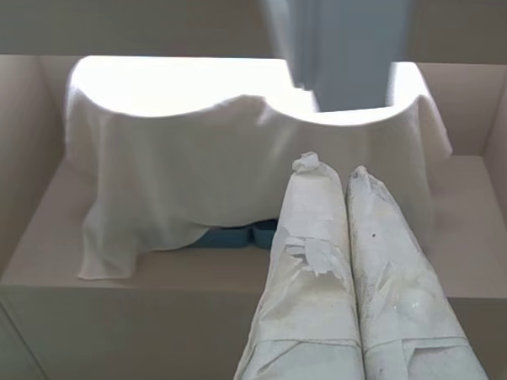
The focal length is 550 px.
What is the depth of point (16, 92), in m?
0.862
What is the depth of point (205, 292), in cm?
83.2
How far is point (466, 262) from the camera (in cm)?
87.2
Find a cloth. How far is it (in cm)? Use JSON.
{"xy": [190, 129], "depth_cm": 73.9}
